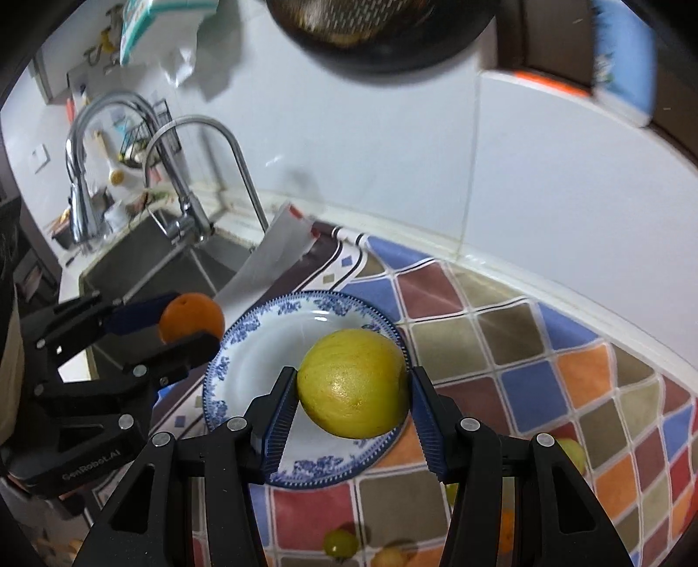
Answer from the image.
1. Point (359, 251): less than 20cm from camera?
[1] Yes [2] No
2
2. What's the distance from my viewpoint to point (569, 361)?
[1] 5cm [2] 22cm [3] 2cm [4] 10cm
2
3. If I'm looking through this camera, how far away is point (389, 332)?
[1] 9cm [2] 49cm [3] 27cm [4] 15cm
3
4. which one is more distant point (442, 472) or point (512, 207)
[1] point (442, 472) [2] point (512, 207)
2
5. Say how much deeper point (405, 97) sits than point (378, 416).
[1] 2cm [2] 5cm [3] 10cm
3
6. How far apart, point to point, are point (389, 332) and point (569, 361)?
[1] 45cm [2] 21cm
2
